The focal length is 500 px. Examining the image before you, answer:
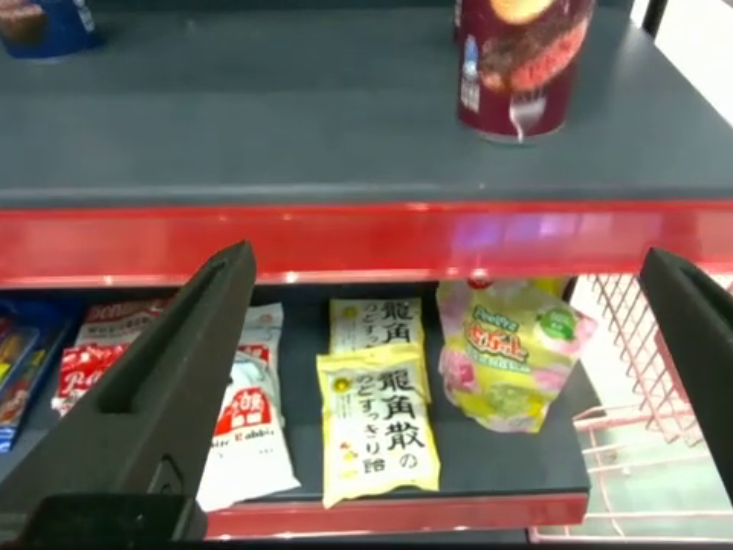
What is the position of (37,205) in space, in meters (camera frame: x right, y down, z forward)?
(-0.157, -0.033, 0.255)

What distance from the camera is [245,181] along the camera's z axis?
255mm

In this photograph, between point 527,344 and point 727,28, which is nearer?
point 527,344

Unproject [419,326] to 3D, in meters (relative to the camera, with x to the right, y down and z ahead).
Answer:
(0.069, 0.068, 0.659)

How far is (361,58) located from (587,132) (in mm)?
177

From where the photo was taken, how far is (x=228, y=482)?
20.52 inches

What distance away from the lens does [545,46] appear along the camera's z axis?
9.30 inches

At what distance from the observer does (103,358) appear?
63.7 centimetres

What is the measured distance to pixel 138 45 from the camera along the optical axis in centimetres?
40.5

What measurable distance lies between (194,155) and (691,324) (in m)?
0.25

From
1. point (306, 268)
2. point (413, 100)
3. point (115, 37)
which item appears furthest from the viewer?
point (115, 37)

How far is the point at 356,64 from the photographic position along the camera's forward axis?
36.1 cm

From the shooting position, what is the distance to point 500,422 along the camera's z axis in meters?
0.56

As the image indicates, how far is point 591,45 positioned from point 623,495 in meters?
0.87

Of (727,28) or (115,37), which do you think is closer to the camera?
(115,37)

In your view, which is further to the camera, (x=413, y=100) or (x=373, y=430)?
(x=373, y=430)

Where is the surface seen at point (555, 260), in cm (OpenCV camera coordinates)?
(9.3, -0.7, 24.2)

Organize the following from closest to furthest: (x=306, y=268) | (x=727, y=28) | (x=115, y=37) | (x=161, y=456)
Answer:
(x=161, y=456), (x=306, y=268), (x=115, y=37), (x=727, y=28)

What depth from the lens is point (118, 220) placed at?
0.25m

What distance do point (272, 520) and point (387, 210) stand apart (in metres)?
0.43

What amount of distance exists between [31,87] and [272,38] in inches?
6.61

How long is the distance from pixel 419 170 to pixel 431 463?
1.240 ft

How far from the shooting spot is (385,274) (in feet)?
0.82
